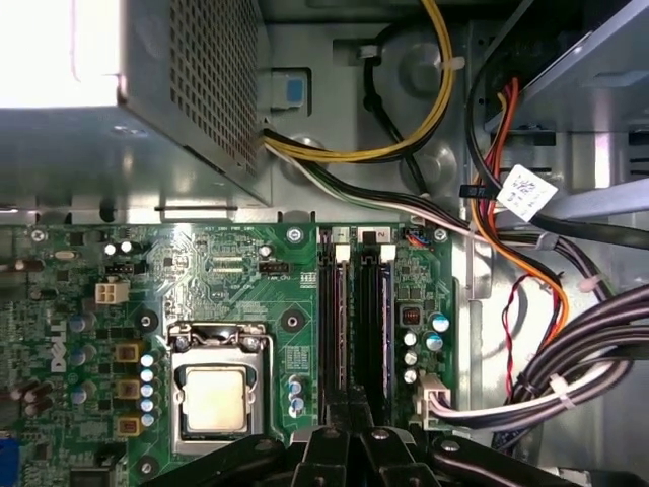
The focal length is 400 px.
(1) Relative to the point at (584, 89), how far back does the slot latches at (343, 252) sit, in metres?
Solution: 0.04 meters
(2) Relative to the point at (123, 76), how far back does the point at (105, 267) sit, in metres?
Solution: 0.14 meters
(3) Relative to the point at (112, 125), how far back does the point at (58, 404) sit, in metres?
Solution: 0.13 meters
(4) How far away from the viewer does the processor socket at (215, 390) sit, in metres?
Solution: 0.20 meters
(5) depth from camera for the point at (283, 278)
[metres]
Solution: 0.20 meters
(6) What's the depth to the point at (404, 204), in metres?
Solution: 0.20 meters
(7) If you stretched a string from the point at (112, 125) straight to the processor socket at (215, 390), how long would it be, in metres?
Solution: 0.16 meters
